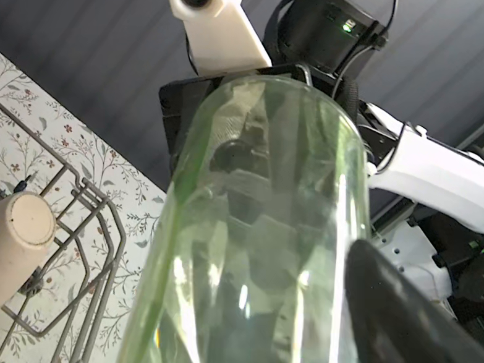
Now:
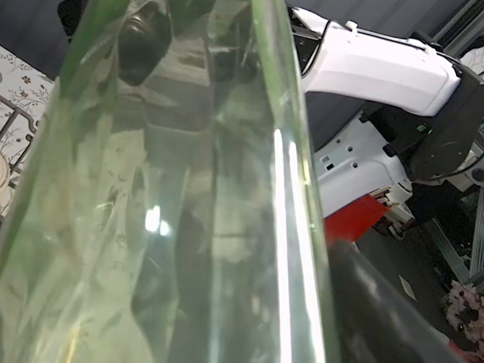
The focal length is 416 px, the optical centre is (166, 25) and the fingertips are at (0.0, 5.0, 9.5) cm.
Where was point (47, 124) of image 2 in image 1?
[158, 234]
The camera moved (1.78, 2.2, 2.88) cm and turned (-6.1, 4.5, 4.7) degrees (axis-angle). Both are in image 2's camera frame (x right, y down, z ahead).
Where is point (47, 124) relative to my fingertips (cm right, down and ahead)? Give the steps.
In image 1: (158, 234)
Lens distortion: small
With the camera's turn undone = (158, 234) rotated by (6.1, -4.5, -4.7) degrees = (141, 183)
Shift in x = 141 − 47 = 94 px
Pixels from centre = 141 − 166 = -25 px
Depth = (focal length × move right − pixels from centre × move ahead) / shift = (416 × 1.78 − (-25) × 2.88) / 94 = (740.48 − (-72)) / 94 = 812.48 / 94 = 8.6 cm
Right of the camera ≈ -2.5 cm
Down from the camera ≈ 1.9 cm
Offset = (right, down, depth) − fingertips = (-2.5, 1.9, 8.6) − (0.0, 5.0, 9.5) = (-2.5, -3.1, -0.9) cm
Between the fingers? no
